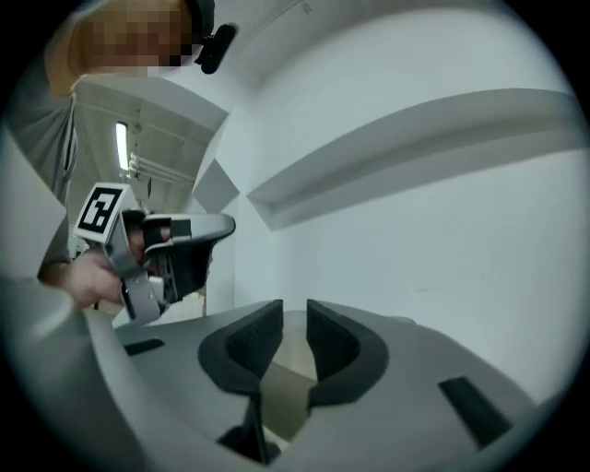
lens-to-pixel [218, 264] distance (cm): 63.4
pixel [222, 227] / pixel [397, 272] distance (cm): 42.7
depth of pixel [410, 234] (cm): 32.4
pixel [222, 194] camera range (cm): 65.2
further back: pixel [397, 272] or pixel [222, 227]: pixel [397, 272]
